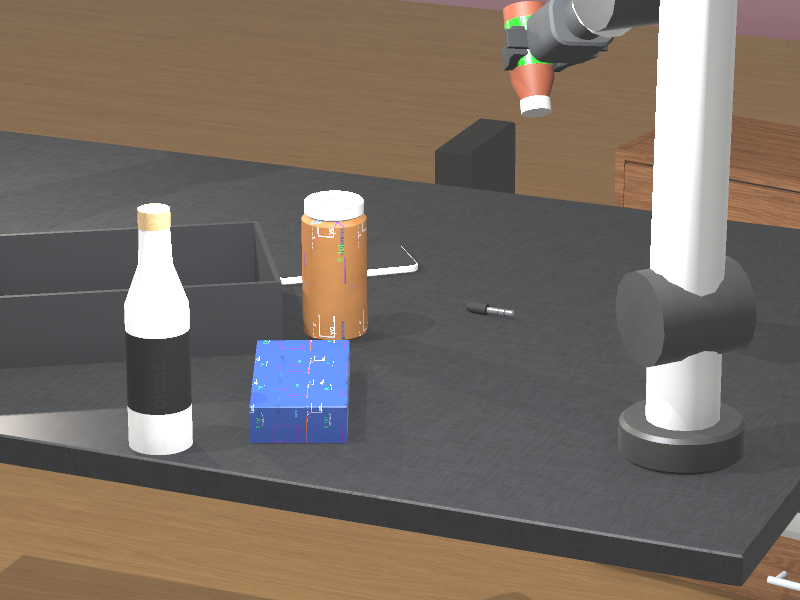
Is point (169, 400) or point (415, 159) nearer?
point (169, 400)

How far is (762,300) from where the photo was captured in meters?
3.348

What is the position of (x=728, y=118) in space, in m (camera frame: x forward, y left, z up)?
(2.823, -0.292, 0.161)

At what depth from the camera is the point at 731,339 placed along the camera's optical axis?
2888 mm

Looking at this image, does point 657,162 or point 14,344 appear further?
point 14,344

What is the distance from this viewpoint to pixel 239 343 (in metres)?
3.195

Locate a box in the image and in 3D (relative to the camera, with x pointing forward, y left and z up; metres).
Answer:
[300,392], at (2.998, 0.094, -0.087)

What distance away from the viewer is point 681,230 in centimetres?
284.4

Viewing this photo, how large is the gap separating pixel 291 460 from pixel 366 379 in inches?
8.61

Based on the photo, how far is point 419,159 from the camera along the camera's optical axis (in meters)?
6.684

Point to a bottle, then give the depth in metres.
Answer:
(157, 343), 2.913 metres

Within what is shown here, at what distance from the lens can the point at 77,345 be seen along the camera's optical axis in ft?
10.394

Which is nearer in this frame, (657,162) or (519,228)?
(657,162)

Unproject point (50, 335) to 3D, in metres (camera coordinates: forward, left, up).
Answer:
(3.160, 0.348, -0.035)

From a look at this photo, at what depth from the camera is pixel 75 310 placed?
10.353ft

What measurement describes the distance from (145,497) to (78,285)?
1668 millimetres

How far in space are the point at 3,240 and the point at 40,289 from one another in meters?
0.067

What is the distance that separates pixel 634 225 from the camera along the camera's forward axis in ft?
11.769

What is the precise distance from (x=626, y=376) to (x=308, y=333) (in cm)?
33.3
